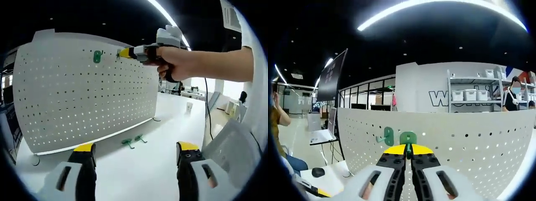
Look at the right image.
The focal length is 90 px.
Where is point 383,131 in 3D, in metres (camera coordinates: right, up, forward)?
(-0.053, -0.066, 0.190)

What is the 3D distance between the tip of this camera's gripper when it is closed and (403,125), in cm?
4.7

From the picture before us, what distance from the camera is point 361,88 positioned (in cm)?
445.4

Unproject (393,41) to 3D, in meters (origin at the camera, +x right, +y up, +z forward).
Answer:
(-0.374, 1.619, 1.931)

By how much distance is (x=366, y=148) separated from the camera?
21.8 centimetres

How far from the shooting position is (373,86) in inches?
164.32

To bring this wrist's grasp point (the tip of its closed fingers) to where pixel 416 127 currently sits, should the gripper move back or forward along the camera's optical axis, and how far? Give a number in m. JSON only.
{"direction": "forward", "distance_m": 0.030}

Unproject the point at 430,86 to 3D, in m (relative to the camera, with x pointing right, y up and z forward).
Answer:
(0.710, 0.492, 2.621)

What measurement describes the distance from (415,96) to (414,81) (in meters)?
0.450

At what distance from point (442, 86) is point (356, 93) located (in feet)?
14.801

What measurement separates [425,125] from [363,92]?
4.871 m

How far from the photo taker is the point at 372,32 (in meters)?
1.470

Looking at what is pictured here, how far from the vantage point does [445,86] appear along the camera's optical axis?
2.440 m

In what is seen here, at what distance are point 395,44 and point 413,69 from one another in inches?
40.72

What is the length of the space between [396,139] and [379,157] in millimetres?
91

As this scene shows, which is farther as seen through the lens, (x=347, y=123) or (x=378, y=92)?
(x=378, y=92)

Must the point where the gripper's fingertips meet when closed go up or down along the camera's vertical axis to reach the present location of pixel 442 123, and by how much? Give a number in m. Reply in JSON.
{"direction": "up", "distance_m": 0.020}

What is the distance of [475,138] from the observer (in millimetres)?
110

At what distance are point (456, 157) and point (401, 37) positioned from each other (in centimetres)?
240.5

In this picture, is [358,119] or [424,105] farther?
[424,105]

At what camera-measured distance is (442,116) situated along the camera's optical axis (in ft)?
0.458

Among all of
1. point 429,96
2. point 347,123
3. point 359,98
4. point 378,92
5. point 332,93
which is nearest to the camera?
point 347,123

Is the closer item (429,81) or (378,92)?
(429,81)

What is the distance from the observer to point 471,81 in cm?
177.2

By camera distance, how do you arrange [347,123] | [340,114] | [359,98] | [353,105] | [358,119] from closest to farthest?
1. [358,119]
2. [347,123]
3. [340,114]
4. [353,105]
5. [359,98]

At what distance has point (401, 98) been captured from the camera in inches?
109.69

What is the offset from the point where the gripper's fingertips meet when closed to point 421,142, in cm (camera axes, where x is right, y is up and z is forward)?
(1.5, -1.8, 2.5)
